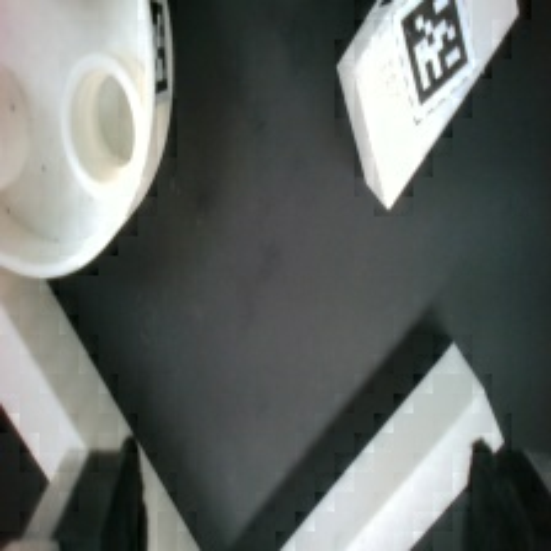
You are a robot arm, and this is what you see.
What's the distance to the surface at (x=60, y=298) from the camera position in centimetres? 19.5
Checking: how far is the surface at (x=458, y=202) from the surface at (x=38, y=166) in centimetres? 20.0
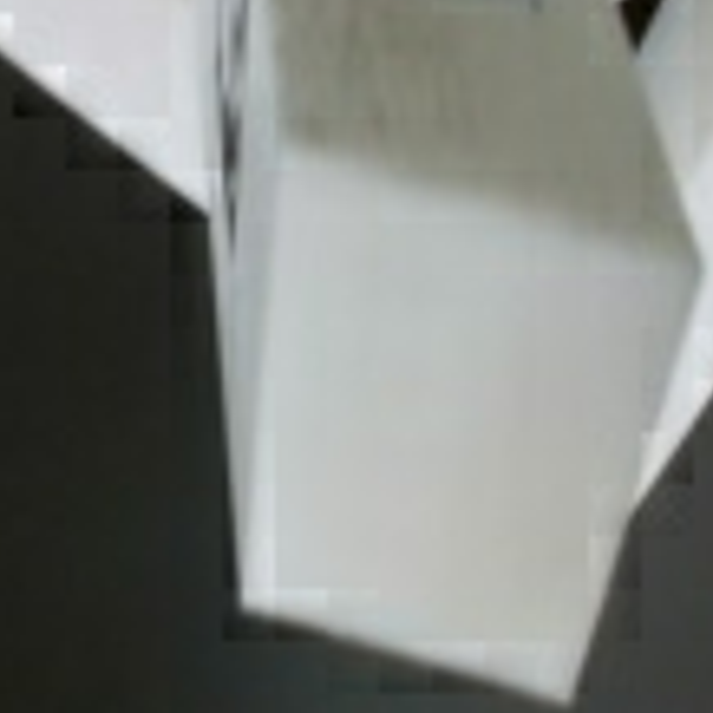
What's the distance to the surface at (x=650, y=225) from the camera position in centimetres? 8.6
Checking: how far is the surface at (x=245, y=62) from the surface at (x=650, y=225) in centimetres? 4.0
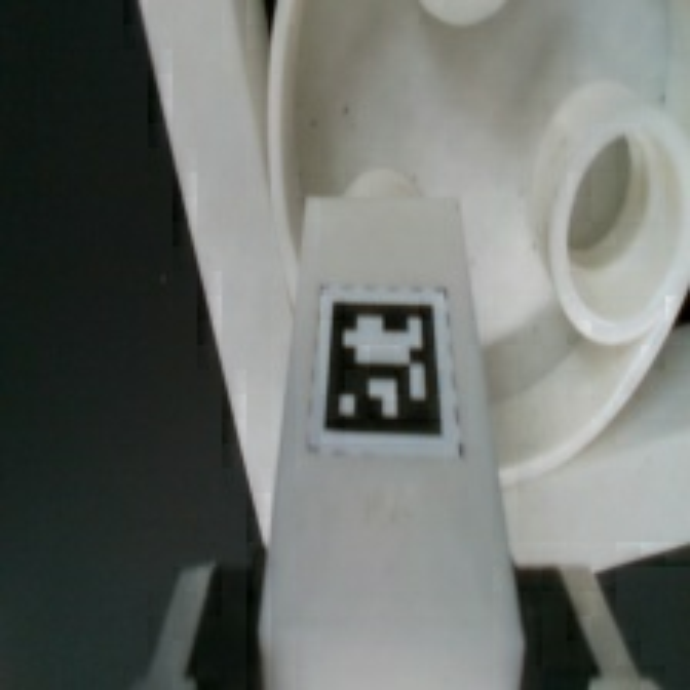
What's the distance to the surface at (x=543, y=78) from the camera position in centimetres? 12.8
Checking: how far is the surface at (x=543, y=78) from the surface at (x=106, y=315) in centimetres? 13.8
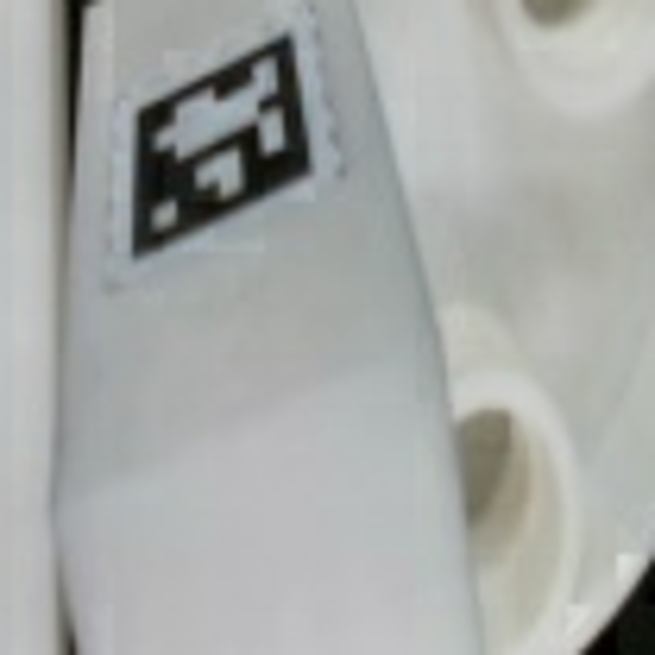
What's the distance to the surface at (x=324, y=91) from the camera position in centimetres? 11.1
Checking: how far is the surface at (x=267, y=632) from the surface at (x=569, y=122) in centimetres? 12.1
